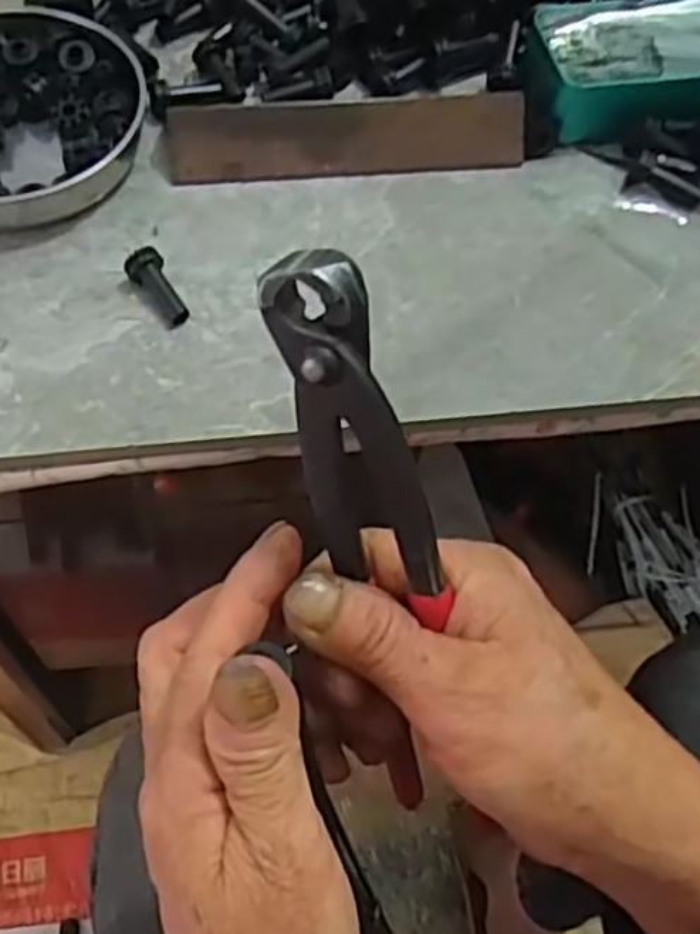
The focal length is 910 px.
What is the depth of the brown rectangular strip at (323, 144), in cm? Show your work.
Edge pixels: (162, 146), (523, 131)
Real size ≈ 18.1 cm
Size in the image = √((523 - 162)² + (146 - 131)²) = 361 px
Distance from the camera = focal length × real size / size in the image = 910 × 18.1 / 361 = 45.6 cm
